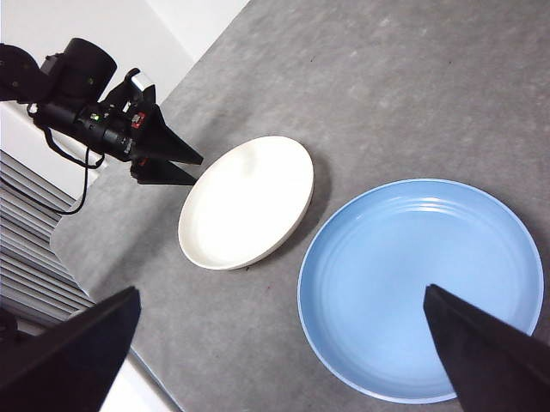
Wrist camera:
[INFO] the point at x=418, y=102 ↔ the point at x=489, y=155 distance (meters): 0.117
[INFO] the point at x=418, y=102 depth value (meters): 0.460
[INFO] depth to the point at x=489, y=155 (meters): 0.377
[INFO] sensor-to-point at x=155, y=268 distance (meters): 0.534
